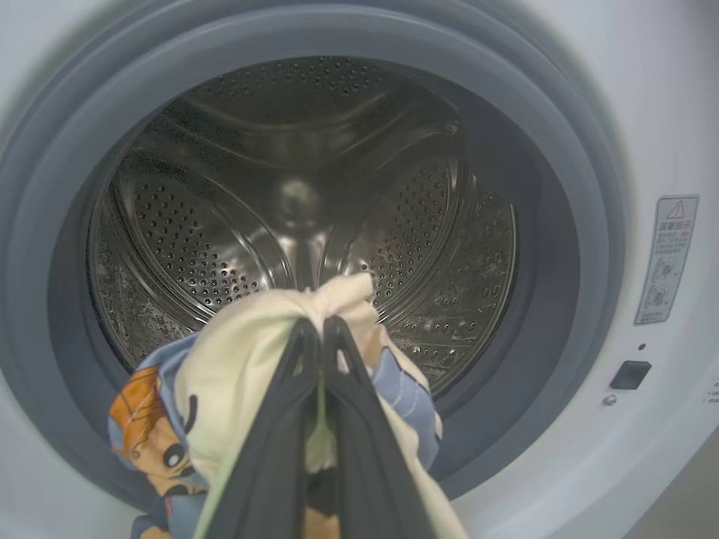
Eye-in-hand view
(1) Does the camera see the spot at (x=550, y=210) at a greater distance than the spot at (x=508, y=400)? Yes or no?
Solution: no
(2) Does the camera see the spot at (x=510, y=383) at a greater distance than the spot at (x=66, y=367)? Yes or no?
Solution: yes
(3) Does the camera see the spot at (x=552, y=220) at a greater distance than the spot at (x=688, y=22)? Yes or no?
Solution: yes
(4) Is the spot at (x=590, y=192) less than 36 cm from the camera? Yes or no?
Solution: yes
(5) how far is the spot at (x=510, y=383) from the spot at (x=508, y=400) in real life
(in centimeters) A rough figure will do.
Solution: 1 cm
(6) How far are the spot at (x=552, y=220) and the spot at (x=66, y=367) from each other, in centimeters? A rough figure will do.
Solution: 26 cm
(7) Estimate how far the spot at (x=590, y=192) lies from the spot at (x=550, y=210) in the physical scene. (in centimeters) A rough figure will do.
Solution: 3 cm
